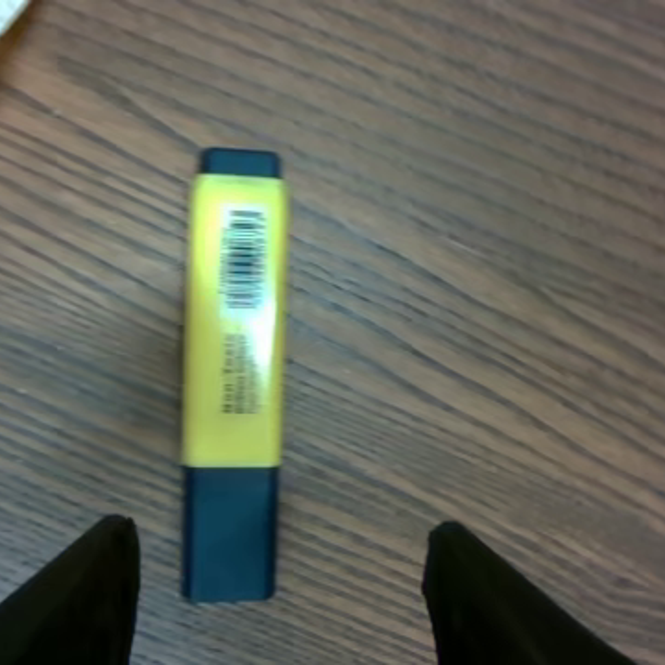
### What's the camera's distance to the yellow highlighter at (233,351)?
Around 15.1 centimeters.

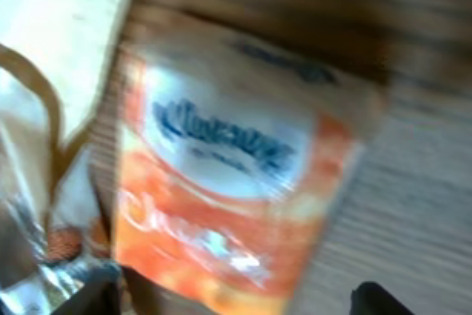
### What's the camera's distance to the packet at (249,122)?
Around 9.7 centimeters.

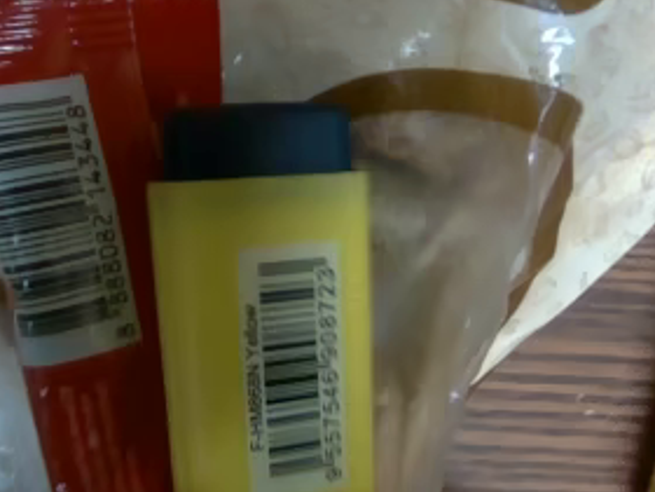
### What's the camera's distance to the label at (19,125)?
Around 8.8 centimeters.

